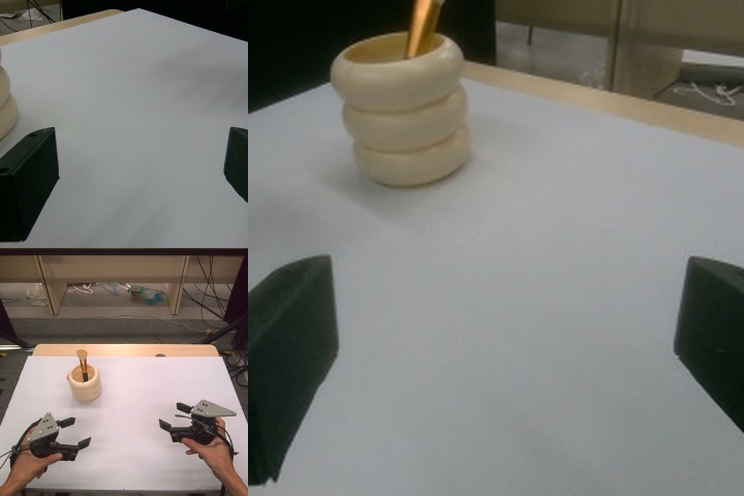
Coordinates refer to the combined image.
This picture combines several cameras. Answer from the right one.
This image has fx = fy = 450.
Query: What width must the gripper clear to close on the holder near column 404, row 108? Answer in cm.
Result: 9.5
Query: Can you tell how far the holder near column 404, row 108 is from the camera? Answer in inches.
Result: 12.9
